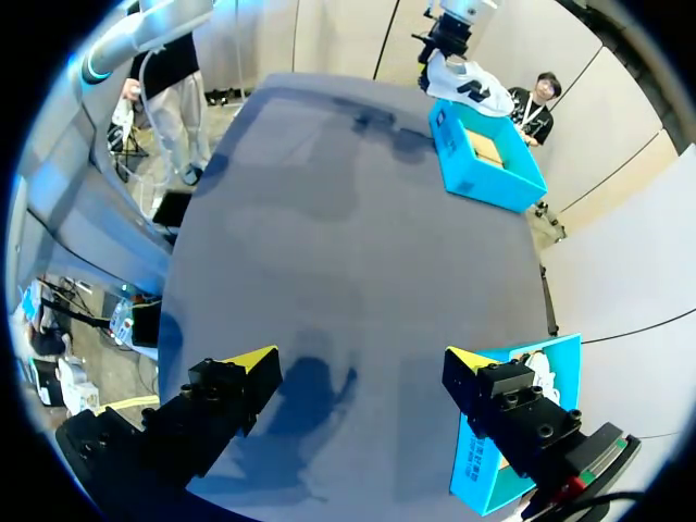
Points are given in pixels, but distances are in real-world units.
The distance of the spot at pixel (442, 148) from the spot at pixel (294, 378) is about 27 inches.
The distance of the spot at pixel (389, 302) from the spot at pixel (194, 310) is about 15 inches.
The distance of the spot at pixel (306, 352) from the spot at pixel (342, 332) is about 3 inches.
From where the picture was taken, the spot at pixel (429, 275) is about 19 inches away.
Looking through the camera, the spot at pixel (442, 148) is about 23 inches away.
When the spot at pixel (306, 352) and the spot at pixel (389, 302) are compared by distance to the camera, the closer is the spot at pixel (306, 352).
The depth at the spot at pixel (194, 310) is 14 inches.
